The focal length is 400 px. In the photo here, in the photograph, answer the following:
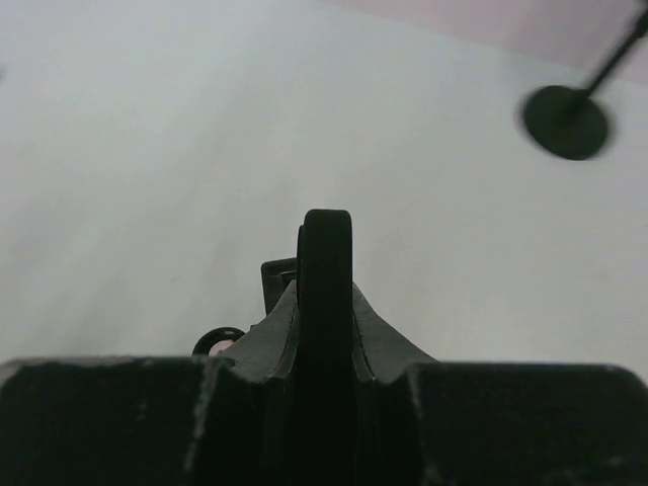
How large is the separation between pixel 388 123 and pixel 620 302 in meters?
0.314

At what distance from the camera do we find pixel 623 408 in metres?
0.032

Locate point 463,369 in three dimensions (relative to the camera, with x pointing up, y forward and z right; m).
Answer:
(-0.011, 0.034, 0.012)

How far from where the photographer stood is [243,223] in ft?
1.345

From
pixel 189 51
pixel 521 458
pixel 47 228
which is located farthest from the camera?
pixel 189 51

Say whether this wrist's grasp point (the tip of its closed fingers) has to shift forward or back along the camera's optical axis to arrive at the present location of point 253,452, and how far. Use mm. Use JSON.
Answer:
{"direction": "back", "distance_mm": 92}

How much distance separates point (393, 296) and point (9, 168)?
0.431m

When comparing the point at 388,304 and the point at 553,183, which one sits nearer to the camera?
the point at 388,304

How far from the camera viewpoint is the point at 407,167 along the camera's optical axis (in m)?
0.455

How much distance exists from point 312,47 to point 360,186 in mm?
237

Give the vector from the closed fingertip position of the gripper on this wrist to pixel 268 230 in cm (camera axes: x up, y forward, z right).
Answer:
(3.3, 25.8, -6.0)

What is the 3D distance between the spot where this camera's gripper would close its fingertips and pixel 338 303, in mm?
52

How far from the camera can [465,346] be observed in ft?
1.186

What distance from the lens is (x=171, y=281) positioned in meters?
0.376

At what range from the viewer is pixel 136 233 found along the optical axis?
1.302 ft

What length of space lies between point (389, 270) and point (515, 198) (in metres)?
0.176

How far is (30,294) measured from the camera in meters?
0.362

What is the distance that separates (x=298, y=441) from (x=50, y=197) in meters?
0.439

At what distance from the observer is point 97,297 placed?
0.365 m

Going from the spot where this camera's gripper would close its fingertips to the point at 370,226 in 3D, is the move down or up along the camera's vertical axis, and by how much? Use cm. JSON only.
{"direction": "up", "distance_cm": 3.7}

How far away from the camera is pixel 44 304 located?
0.359 metres

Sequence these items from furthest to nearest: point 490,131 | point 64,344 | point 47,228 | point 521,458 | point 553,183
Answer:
point 490,131 > point 553,183 > point 47,228 > point 64,344 > point 521,458

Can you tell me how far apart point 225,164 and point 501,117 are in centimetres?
34.7

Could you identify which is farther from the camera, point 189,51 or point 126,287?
point 189,51

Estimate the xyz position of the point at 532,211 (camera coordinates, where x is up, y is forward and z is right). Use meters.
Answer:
(0.039, 0.437, 0.226)

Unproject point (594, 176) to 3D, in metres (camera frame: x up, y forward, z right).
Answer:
(0.082, 0.464, 0.316)

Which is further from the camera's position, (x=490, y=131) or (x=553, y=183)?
(x=490, y=131)
